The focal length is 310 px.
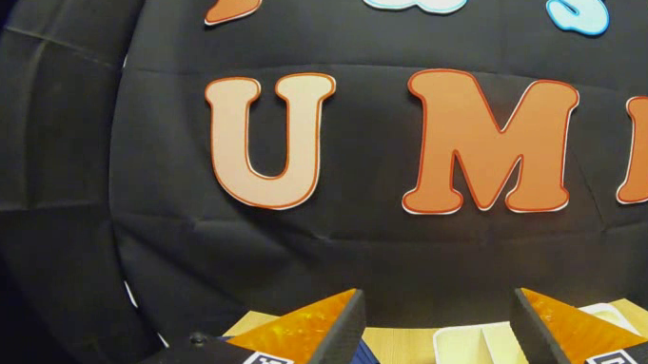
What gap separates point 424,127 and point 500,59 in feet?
0.781

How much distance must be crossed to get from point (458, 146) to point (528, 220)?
0.235 metres

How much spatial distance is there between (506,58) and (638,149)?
393mm

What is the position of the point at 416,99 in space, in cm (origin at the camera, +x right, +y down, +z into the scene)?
(17.3, -18.2, 54.7)

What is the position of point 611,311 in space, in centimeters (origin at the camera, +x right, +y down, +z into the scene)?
(44.1, 28.0, 29.7)

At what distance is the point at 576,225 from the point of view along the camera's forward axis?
47.2cm

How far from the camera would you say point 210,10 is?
63.6cm

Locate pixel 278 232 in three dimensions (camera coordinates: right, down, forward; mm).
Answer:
(-106, 125, 666)

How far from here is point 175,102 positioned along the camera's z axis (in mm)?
679

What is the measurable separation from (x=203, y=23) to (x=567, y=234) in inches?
40.71

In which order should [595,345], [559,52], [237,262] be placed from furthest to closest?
[237,262]
[559,52]
[595,345]

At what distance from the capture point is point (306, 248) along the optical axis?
2.145 feet

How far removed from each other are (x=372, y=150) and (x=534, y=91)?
1.161ft

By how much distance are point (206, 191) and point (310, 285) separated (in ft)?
1.116

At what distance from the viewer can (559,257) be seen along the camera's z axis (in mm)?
500

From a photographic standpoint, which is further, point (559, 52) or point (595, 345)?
point (559, 52)

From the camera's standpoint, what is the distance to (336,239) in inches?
24.67

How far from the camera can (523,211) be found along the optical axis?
19.90 inches

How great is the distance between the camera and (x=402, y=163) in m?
0.569

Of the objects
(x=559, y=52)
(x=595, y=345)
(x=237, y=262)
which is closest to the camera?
(x=595, y=345)

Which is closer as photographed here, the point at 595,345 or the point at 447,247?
the point at 595,345

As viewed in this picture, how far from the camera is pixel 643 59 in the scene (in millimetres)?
350

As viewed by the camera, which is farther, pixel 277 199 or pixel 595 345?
pixel 277 199
